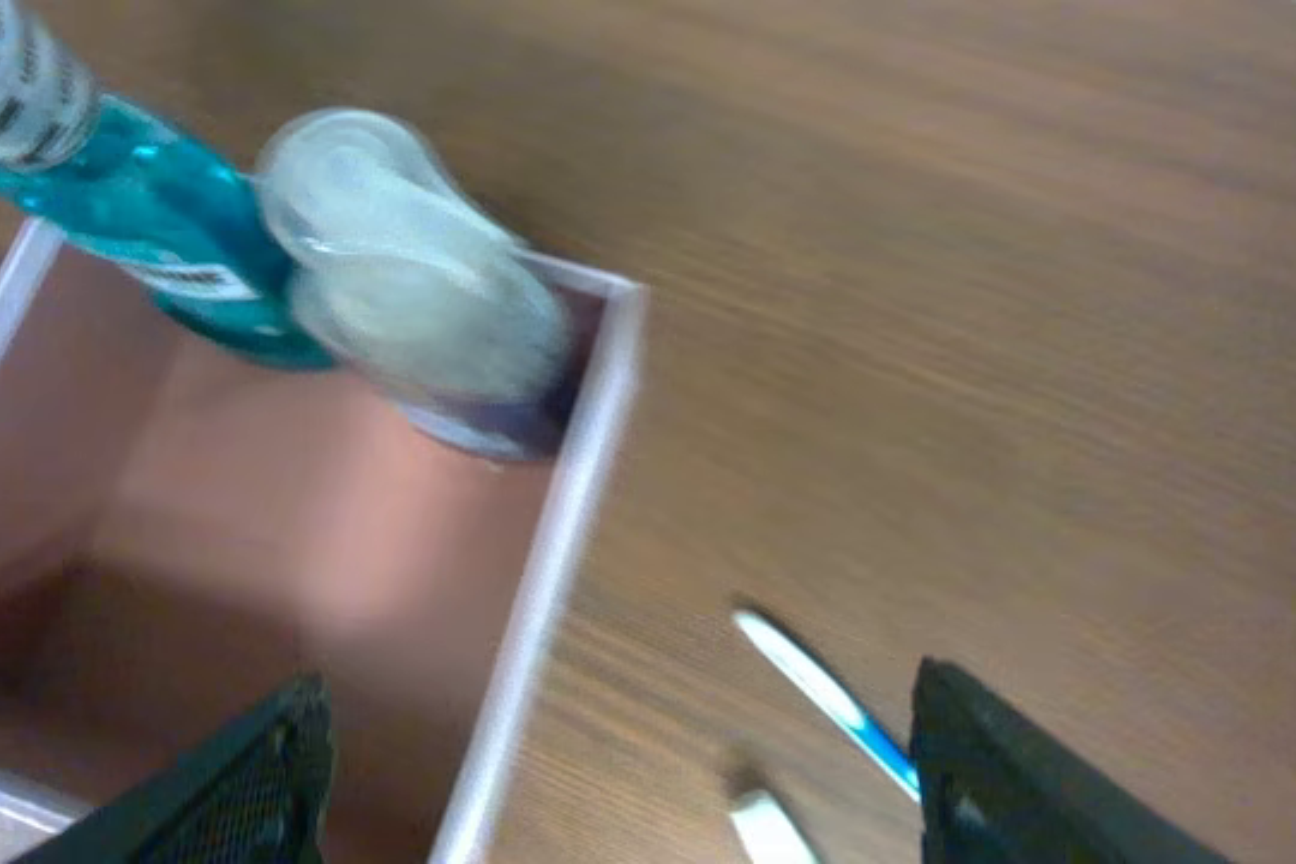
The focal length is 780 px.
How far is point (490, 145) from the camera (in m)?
0.356
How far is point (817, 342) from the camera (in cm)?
32.6
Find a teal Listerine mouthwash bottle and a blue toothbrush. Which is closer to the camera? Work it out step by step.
Teal Listerine mouthwash bottle: at (63, 147), depth ≈ 18.7 cm
Blue toothbrush: at (783, 651), depth ≈ 29.1 cm
Comparison: 18.7 < 29.1
Closer to the camera: teal Listerine mouthwash bottle
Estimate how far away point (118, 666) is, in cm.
29.8
